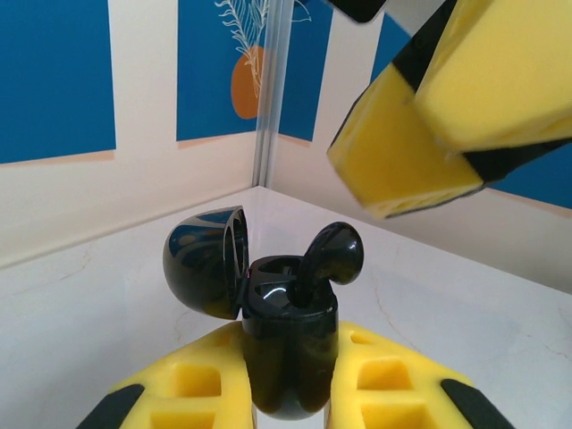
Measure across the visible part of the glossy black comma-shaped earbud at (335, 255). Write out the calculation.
Actual span ≈ 1.7 cm
Opposite edges: (297, 276), (361, 242)
Span in the image = √((361 − 297)² + (276 − 242)²) = 72 px
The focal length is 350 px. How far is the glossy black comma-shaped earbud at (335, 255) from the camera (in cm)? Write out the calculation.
Distance = focal length × actual span / span in the image = 350 × 1.7 / 72 = 8.3 cm
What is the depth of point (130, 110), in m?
0.566
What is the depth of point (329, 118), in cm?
79.6
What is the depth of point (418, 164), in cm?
11.4
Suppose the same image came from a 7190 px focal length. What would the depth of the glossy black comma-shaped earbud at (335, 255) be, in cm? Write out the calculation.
Distance = focal length × actual span / span in the image = 7190 × 1.7 / 72 = 169.8 cm
